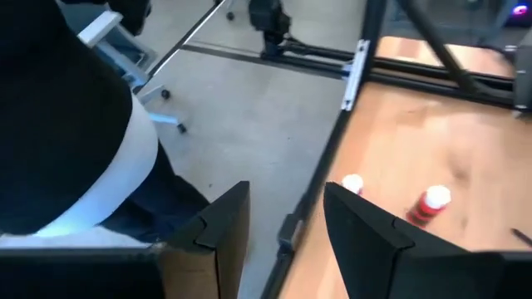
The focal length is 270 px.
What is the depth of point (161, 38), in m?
2.471
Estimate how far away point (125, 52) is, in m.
1.384
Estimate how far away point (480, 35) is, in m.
1.580
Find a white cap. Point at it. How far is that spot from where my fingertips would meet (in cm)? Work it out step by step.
Where the fingertips would meet: pixel (290, 193), depth ≈ 10.9 cm
White cap: pixel (438, 193), depth ≈ 37.7 cm
Forward = object depth - fingertip depth = 37.7 - 10.9 = 26.8 cm
Right of the fingertips ≈ 23.5 cm
Down from the fingertips ≈ 4.7 cm
Total distance = √(forward² + right² + down²) = √(26.8² + 23.5² + 4.7²) = 36.0 cm
